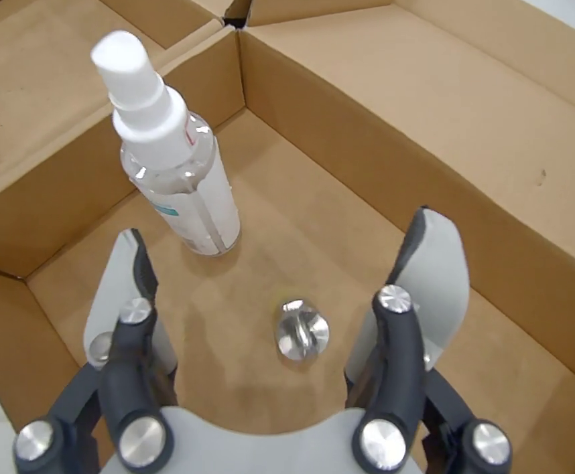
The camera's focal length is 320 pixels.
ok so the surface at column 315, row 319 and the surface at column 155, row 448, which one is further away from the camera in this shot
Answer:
surface at column 315, row 319
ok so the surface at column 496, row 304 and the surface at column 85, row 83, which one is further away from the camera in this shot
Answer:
surface at column 85, row 83
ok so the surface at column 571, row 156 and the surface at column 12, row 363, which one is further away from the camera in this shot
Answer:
surface at column 571, row 156
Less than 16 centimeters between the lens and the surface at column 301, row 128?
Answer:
No
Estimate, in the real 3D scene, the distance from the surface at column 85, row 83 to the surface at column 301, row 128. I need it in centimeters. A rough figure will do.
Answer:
20
